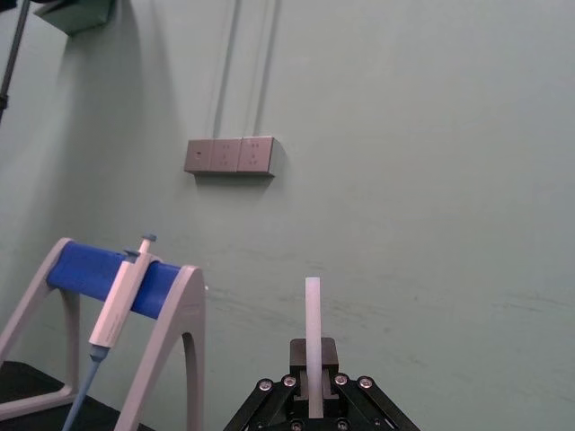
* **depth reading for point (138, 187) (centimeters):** 106.5
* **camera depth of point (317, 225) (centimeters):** 78.0
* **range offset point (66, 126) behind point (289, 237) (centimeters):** 49.4
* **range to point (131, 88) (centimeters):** 115.8
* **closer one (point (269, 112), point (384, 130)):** point (384, 130)
